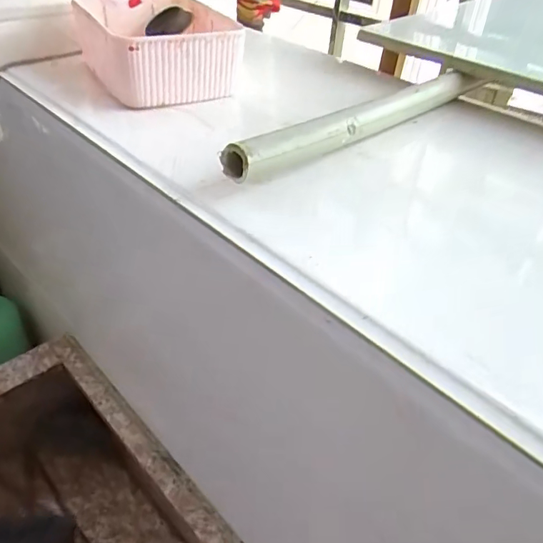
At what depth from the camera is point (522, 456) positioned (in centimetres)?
15.2

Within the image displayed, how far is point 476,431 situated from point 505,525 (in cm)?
4.0

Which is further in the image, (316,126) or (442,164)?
(442,164)

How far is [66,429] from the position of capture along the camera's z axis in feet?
1.83

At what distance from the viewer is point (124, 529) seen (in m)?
0.51

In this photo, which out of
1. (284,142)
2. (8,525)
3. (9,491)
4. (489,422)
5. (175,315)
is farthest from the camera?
(9,491)

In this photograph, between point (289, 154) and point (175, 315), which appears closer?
point (289, 154)

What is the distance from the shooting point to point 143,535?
511mm

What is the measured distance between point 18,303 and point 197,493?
42.7cm

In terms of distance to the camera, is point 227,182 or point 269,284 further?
point 227,182

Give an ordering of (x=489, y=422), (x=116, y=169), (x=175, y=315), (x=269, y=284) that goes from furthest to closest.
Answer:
(x=175, y=315) → (x=116, y=169) → (x=269, y=284) → (x=489, y=422)

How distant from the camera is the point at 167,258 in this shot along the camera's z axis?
28.8 cm

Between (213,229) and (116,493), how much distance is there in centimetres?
44.9

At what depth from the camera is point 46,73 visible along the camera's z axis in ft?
1.22

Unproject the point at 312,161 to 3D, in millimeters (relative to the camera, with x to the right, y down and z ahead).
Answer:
(23, -63, 272)

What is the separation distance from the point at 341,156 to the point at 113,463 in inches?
18.57

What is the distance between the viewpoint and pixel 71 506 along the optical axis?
0.52 metres

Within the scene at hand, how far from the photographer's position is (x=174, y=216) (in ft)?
0.84

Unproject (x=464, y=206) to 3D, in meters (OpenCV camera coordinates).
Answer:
(0.147, -0.050, 0.367)

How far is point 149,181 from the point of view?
26.1cm

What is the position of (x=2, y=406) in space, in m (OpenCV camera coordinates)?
(-0.288, 0.145, 0.513)

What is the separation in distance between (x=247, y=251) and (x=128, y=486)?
1.507ft

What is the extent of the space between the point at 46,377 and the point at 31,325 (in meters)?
0.20
